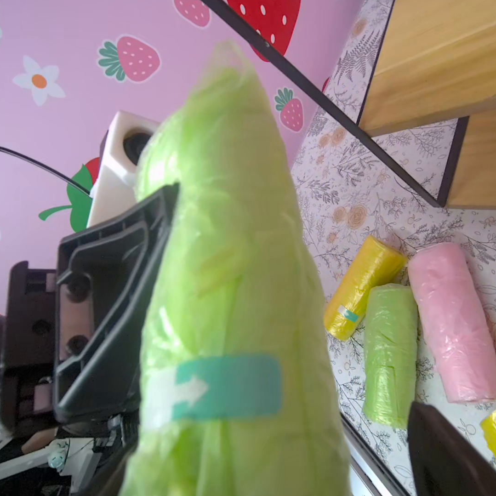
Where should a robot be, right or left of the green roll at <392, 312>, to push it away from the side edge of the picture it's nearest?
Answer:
right
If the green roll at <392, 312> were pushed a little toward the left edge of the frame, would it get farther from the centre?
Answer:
no
